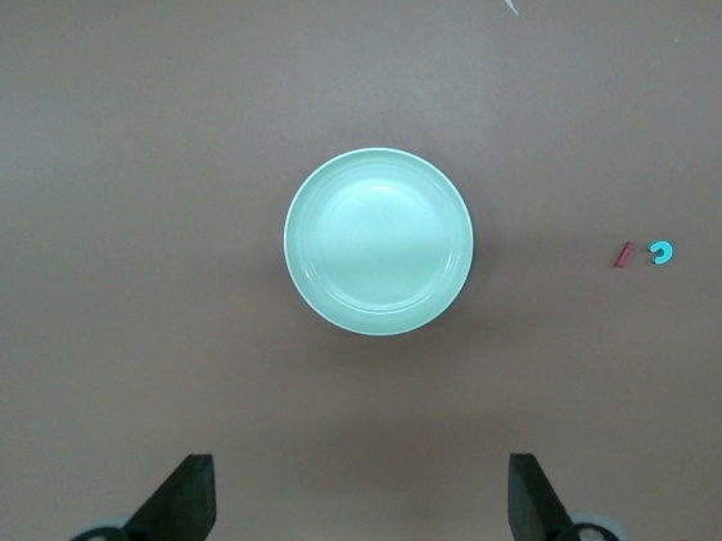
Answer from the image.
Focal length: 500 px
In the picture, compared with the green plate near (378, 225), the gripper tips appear lower.
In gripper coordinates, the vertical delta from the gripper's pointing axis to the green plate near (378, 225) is 8.4 cm up.
